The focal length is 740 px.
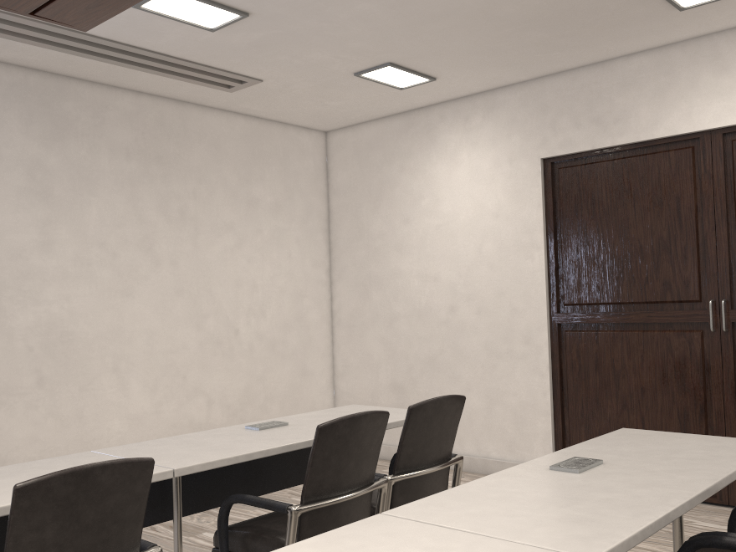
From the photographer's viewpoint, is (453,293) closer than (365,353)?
Yes

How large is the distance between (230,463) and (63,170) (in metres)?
3.08

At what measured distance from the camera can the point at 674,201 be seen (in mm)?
4800

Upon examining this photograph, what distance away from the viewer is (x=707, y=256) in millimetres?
4650

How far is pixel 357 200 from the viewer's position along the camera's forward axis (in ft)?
21.6

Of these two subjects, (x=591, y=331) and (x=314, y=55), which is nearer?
(x=314, y=55)

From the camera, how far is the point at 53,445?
481cm

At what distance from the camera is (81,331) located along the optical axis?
4.99m

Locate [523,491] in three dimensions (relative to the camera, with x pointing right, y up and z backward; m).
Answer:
(0.43, -0.60, -2.06)

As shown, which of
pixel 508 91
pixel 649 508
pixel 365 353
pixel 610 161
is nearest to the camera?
pixel 649 508

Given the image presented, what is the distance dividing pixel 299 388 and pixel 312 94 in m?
2.49

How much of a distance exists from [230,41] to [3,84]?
1.51 m

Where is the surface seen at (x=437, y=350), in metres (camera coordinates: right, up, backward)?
(0.56, -0.60, -5.99)

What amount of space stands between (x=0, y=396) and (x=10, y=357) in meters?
0.25

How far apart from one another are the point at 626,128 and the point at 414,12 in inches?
69.4

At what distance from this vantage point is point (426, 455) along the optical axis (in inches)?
119

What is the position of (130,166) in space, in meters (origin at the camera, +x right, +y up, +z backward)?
(-1.71, 0.79, -5.34)

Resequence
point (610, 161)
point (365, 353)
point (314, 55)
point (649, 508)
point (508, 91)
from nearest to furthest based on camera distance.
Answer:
point (649, 508)
point (314, 55)
point (610, 161)
point (508, 91)
point (365, 353)

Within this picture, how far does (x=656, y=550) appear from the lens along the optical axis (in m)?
3.83

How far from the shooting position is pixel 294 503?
16.3 feet

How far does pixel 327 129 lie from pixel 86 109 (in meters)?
2.28

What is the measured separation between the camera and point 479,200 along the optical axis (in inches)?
226

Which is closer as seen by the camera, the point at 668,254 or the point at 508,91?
the point at 668,254
